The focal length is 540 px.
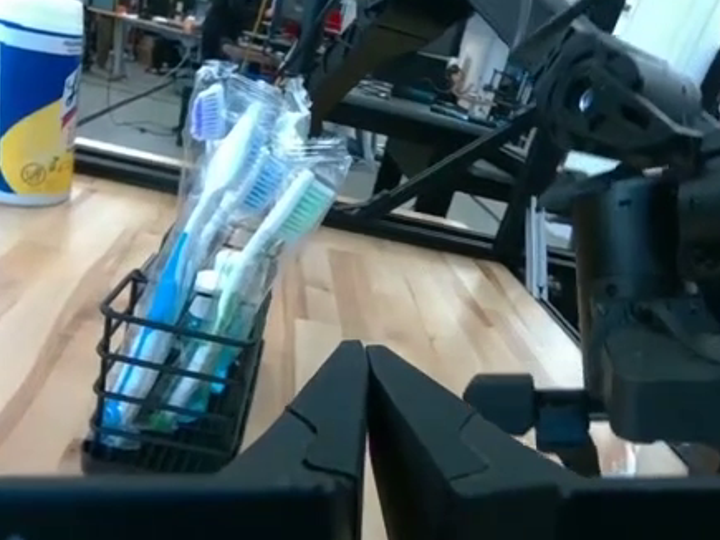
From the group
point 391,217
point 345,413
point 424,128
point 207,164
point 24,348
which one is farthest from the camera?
point 424,128

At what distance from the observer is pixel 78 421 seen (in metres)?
0.257

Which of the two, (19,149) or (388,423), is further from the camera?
(19,149)

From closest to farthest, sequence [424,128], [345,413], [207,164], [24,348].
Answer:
[345,413]
[207,164]
[24,348]
[424,128]

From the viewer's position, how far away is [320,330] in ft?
1.272

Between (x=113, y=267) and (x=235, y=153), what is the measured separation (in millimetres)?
238

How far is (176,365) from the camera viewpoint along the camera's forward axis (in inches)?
9.05

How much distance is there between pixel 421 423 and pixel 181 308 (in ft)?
0.549

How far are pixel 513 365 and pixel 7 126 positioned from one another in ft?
1.497

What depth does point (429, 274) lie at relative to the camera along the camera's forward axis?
53.4 cm

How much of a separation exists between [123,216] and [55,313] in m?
0.164

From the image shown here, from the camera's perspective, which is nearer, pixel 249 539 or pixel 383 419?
pixel 249 539

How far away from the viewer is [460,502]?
0.185 ft

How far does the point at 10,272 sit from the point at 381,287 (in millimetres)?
289

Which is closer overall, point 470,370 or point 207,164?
point 207,164

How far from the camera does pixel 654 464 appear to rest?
0.351 m

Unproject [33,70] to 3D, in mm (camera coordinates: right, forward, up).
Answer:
(-271, 421, 166)

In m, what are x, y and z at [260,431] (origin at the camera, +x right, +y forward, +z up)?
(-0.054, 0.286, -0.087)

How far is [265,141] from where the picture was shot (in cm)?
20.8

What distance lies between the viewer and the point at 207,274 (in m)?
0.213

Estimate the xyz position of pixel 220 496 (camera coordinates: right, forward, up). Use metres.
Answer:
(-0.009, 0.034, -0.015)

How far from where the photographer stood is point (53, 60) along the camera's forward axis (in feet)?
1.401

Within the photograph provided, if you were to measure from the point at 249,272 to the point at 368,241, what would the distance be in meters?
0.361
